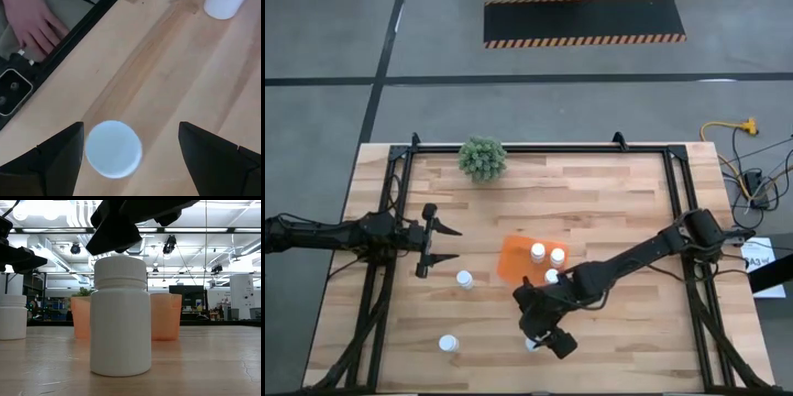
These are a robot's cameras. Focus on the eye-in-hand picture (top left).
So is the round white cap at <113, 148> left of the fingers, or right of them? left
